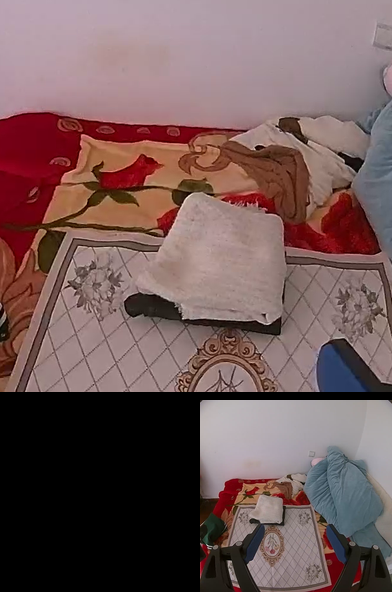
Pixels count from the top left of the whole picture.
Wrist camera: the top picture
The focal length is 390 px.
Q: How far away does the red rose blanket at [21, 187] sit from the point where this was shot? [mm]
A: 1106 millimetres
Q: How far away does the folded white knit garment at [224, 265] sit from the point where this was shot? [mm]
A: 749 millimetres
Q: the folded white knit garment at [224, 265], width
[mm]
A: 264 millimetres
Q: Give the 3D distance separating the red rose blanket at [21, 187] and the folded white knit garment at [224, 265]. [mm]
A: 659 millimetres
